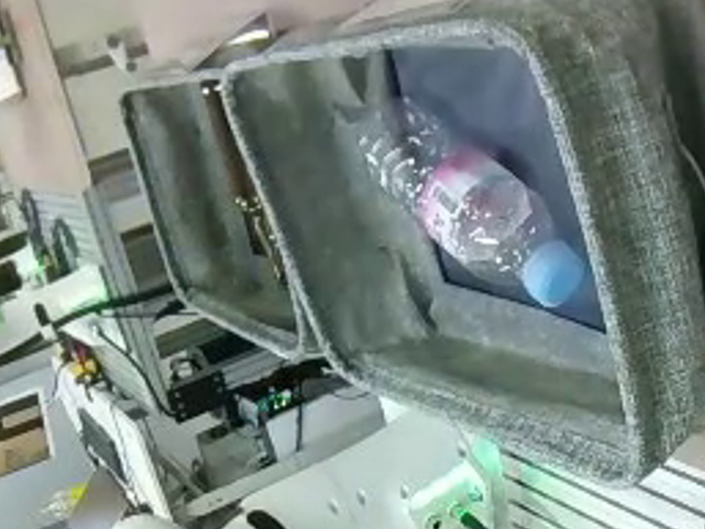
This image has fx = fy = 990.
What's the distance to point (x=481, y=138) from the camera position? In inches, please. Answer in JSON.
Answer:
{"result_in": 22.6}
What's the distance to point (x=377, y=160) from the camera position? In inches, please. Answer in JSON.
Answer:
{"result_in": 24.5}
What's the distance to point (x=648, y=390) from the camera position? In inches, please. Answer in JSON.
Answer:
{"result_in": 16.0}
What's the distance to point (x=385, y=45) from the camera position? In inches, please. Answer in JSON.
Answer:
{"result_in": 17.5}
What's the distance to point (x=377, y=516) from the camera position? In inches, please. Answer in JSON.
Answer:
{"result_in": 38.8}
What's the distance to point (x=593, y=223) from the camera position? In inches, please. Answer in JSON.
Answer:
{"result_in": 15.0}
